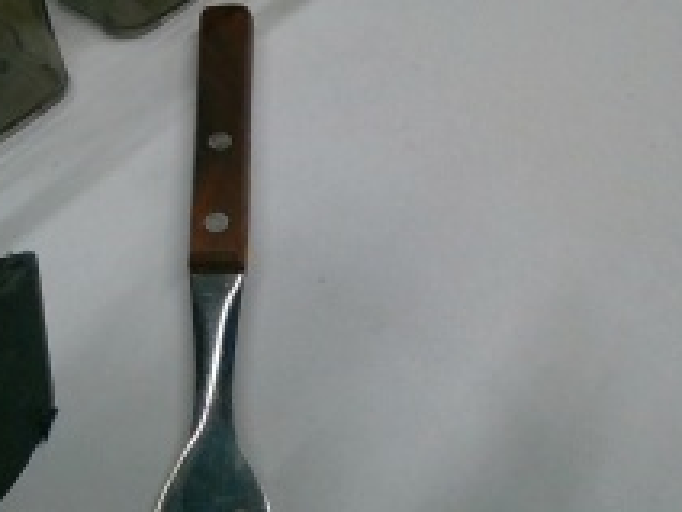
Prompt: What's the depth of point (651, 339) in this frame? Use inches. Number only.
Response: 6.4

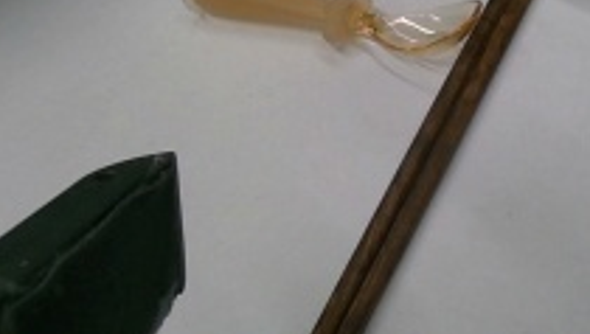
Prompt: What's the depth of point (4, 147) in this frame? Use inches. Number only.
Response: 9.6

